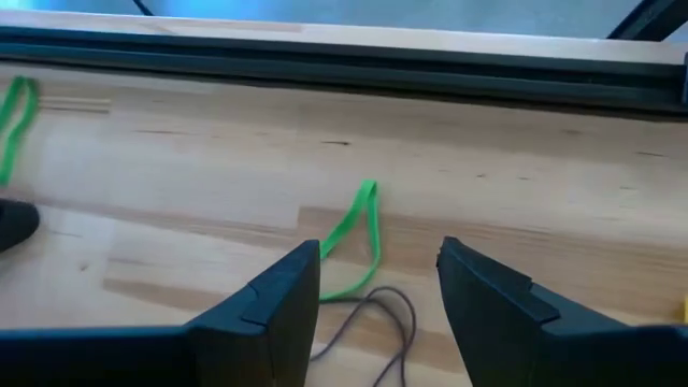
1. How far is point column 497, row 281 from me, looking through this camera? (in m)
0.075 metres.
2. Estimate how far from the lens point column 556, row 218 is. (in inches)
Point column 556, row 218 sits about 6.9 inches away.
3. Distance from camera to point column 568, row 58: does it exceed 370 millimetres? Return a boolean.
False
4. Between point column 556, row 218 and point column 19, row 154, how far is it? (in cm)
That's roughly 34.2 centimetres.
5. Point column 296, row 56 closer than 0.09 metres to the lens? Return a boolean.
False
